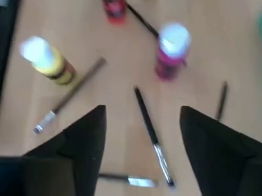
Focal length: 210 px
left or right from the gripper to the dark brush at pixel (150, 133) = right
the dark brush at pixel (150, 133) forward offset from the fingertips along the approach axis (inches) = 5.2
